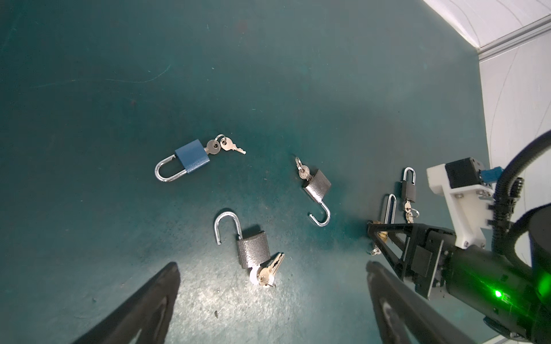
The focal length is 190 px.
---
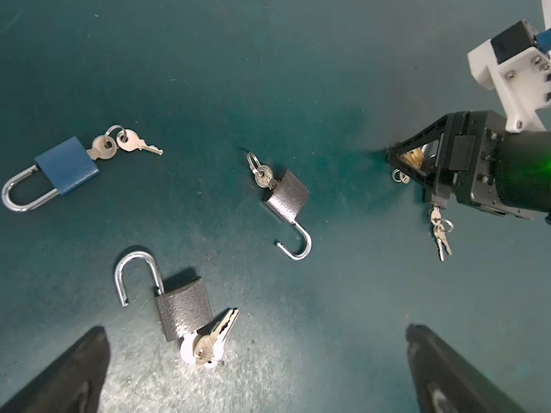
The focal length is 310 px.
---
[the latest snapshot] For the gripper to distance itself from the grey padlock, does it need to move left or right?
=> right
